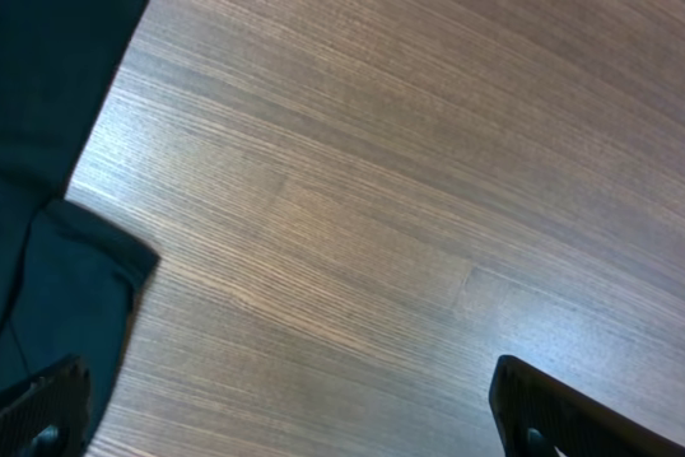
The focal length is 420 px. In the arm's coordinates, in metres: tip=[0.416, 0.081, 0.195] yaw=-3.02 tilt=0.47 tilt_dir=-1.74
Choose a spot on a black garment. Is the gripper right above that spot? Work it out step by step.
Black garment: at (15, 274)
Spot straight below the gripper: (251, 273)
Gap right in the image ≈ -0.152 m
Gap up in the image ≈ 0.001 m
Image right, in the arm's axes = (cos(yaw), sin(yaw)) = (cos(-3.02), sin(-3.02)) = (-0.993, -0.121)
Image up, in the arm's axes = (-sin(yaw), cos(yaw)) = (0.121, -0.993)
Move = gap right * image right + gap up * image up = -0.152 * (-0.993, -0.121) + 0.001 * (0.121, -0.993) = (0.151, 0.017) m
Target = tip + move = (0.416, 0.081) + (0.151, 0.017) = (0.567, 0.098) m
Length of the move = sqrt(0.151^2 + 0.017^2) = 0.152 m
Lined up (within 0.02 m)? 0.152 >= 0.02, so no
